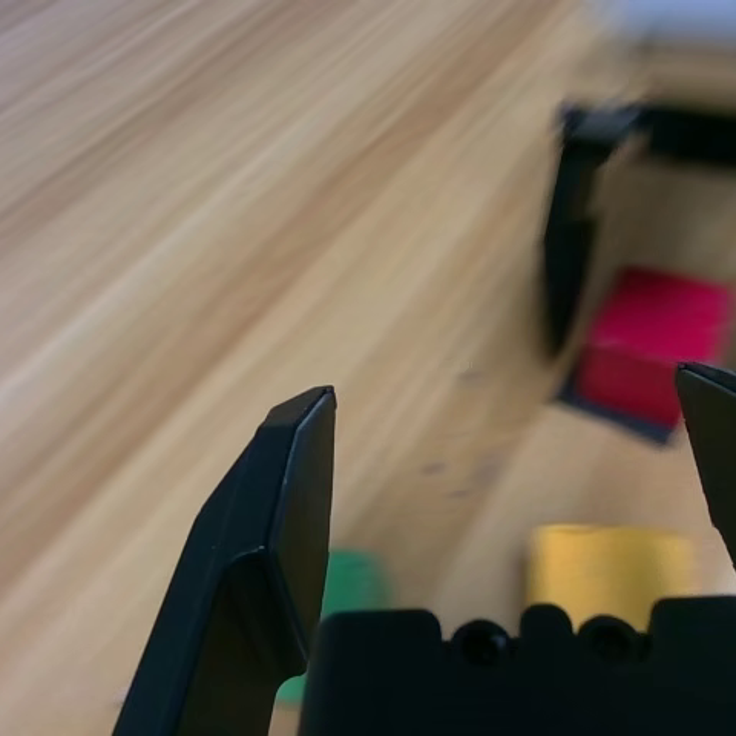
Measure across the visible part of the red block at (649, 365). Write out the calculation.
Real span ≈ 5.7 cm
Edge pixels: (636, 418), (672, 275)
Span in the image = √((672 - 636)² + (418 - 275)²) = 147 px
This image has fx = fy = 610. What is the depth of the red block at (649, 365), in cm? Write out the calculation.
Distance = focal length · real span / span in the image = 610 · 5.7 / 147 = 23.7 cm
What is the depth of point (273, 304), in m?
0.293
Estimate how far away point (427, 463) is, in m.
0.236
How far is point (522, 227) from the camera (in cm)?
30.2
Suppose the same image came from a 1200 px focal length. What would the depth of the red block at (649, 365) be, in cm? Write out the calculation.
Distance = focal length · real span / span in the image = 1200 · 5.7 / 147 = 46.5 cm
